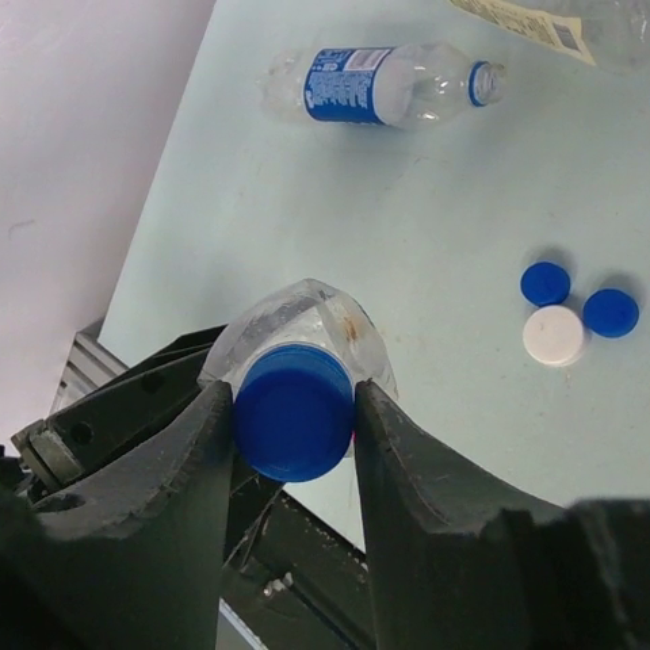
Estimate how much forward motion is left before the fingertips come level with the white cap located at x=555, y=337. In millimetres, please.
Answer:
Approximately 153 millimetres.
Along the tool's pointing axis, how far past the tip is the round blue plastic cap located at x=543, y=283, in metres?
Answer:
Approximately 0.188 metres.
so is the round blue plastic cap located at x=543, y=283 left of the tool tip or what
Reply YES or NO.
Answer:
NO.
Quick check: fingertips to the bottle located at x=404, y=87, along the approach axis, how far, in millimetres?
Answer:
Approximately 338 millimetres.
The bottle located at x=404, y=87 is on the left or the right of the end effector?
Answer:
Right.
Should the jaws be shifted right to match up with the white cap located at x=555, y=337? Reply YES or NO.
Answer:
YES.
